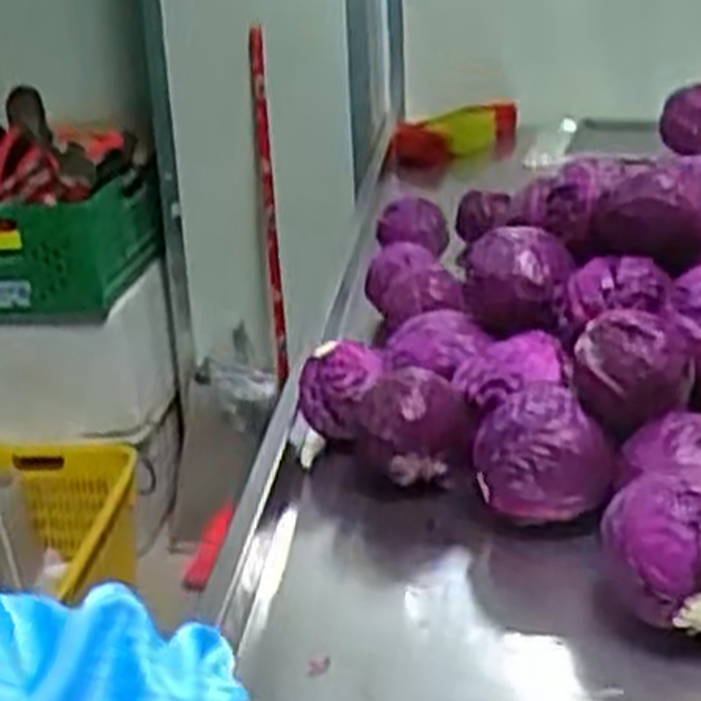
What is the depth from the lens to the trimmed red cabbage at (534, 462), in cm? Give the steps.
Opposite edges: (542, 381), (542, 524)
True size parallel to the image plane ≈ 11.8 cm
Size in the image = 524 − 381 = 143 px
Focal length ≈ 1200 px
Distance = focal length × true size ÷ size in the image = 1200 × 11.8 ÷ 143 = 99.0 cm
